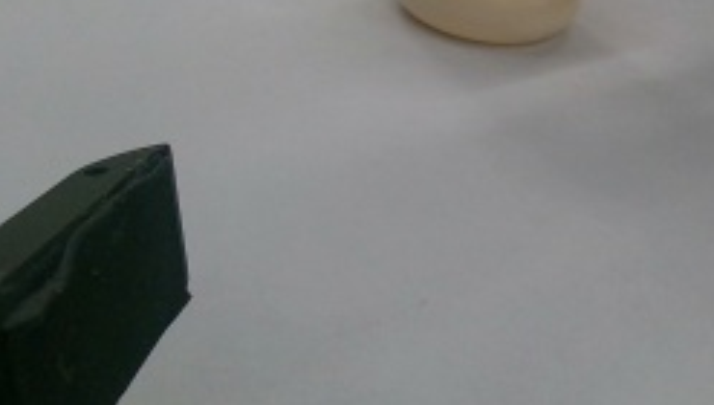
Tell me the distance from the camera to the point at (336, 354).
Somewhere near 17.2 centimetres.
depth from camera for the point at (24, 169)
About 22.3 centimetres from the camera.
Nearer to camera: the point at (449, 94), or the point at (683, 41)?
It's the point at (449, 94).
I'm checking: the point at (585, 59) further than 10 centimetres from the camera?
yes
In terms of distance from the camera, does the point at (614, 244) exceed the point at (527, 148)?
no
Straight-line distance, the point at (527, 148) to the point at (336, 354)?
About 12.4 centimetres apart.
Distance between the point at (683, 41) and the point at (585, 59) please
approx 7.7 centimetres
